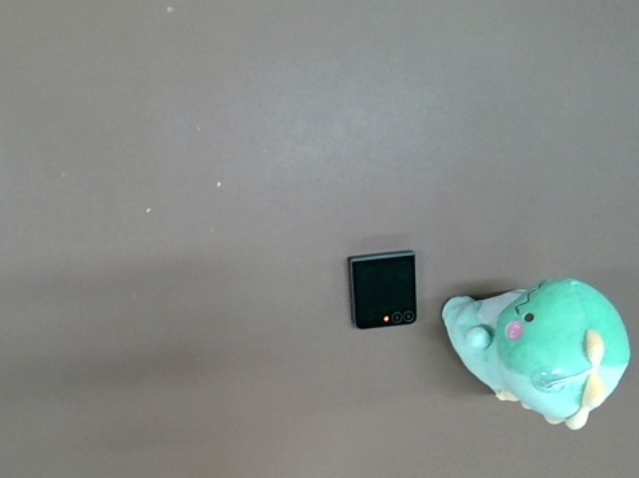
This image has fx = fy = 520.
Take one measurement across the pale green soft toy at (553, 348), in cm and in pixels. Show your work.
Real span ≈ 14.1 cm
Endpoints: (493, 297), (607, 394)
Span in the image = sqrt((607 - 493)^2 + (394 - 297)^2) = 150 px
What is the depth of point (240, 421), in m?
0.629
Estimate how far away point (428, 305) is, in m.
0.596
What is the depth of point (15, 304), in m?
0.594
